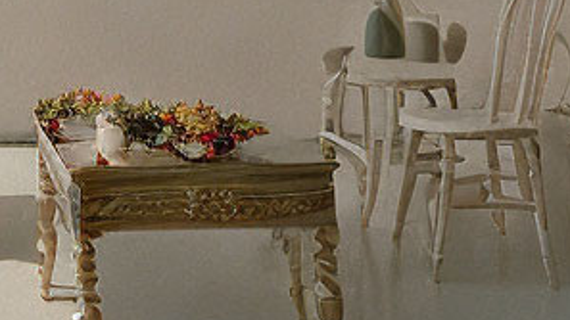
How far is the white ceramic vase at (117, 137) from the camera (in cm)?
392.4
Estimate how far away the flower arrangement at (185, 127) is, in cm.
399.4
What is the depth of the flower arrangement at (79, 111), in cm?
473.4
